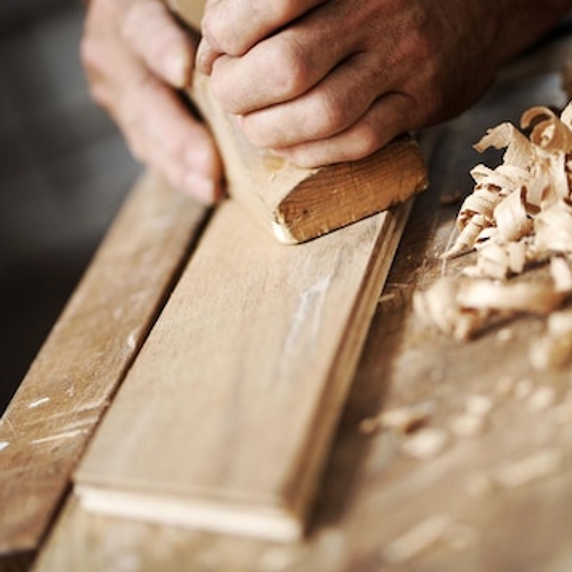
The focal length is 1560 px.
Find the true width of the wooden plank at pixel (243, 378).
approx. 3.2in
